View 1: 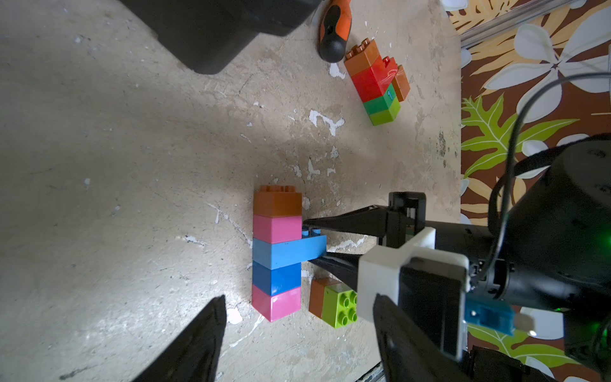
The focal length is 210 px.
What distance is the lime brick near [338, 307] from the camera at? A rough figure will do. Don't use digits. Twenty-one centimetres
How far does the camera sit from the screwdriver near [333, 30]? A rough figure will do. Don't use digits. Twenty-three centimetres
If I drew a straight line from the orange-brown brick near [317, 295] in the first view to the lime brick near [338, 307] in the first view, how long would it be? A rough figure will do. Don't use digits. Three centimetres
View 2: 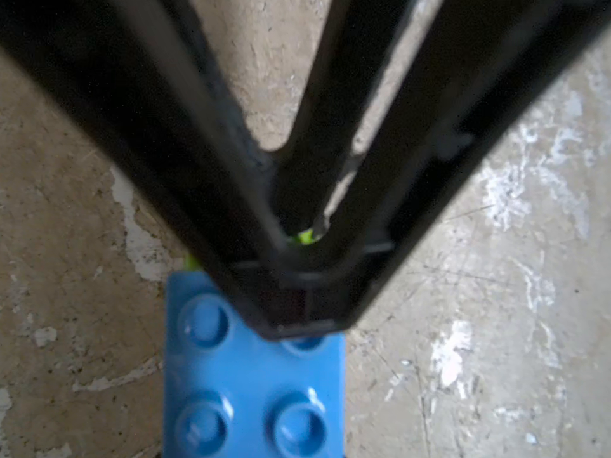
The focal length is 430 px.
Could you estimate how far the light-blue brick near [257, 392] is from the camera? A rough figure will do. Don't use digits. Seven centimetres
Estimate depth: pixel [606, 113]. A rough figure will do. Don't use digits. Fifteen centimetres
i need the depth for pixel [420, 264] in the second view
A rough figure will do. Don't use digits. Fourteen centimetres
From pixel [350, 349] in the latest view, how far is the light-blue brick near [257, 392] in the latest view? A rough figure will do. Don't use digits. Seven centimetres
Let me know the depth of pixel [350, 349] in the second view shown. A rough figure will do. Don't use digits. Thirteen centimetres
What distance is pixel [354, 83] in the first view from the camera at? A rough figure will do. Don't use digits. Twenty-nine centimetres
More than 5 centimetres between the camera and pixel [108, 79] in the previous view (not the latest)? Yes
